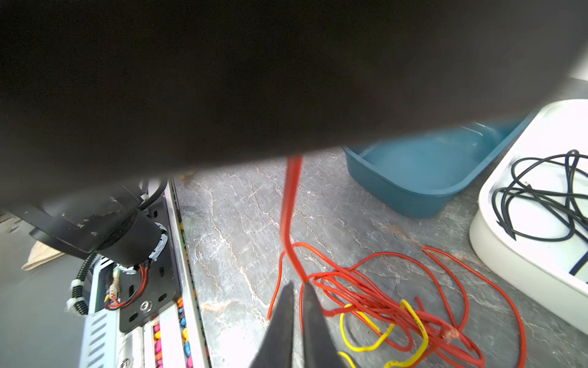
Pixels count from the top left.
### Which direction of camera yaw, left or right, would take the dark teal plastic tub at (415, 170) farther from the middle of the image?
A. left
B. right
A.

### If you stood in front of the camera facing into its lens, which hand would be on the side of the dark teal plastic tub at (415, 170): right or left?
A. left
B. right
A.

